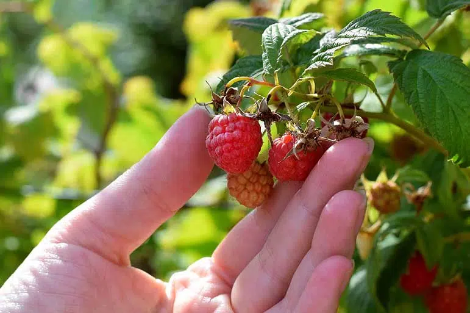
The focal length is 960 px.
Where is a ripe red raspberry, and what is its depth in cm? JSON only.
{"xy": [234, 141], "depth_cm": 34.0}
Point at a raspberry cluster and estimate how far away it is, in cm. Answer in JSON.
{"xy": [282, 152], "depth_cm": 34.4}
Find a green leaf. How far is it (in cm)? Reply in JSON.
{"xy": [363, 35], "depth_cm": 32.4}
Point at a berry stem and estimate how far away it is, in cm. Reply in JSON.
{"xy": [398, 123], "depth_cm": 36.0}
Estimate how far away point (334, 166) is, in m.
0.341
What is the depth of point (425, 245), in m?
0.405
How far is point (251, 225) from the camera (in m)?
0.402
